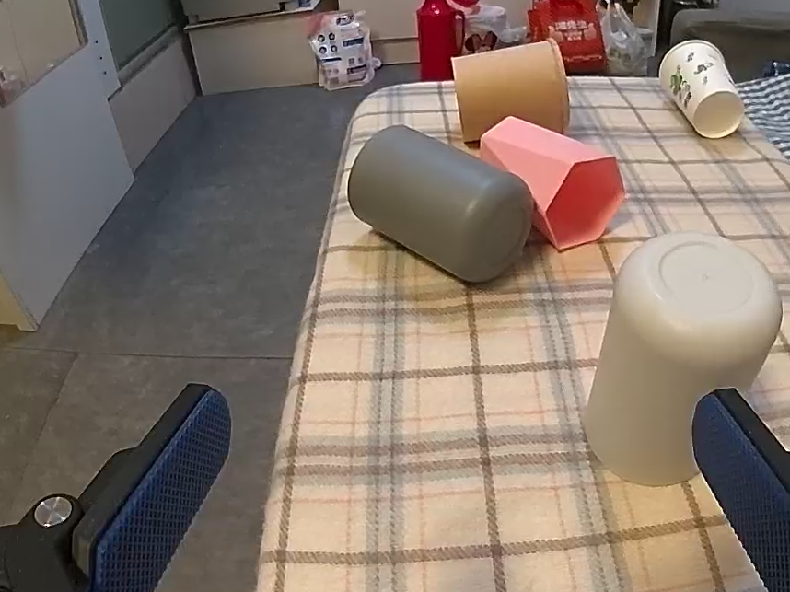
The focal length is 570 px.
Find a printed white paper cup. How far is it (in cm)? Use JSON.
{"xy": [702, 89], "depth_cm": 46.4}
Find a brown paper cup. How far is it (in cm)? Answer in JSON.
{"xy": [514, 89], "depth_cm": 43.7}
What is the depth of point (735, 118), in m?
0.47
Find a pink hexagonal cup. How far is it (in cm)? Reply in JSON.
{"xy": [560, 181], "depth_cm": 33.8}
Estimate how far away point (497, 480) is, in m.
0.24
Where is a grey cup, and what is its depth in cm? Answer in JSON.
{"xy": [440, 204], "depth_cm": 31.9}
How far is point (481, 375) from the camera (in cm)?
29.1
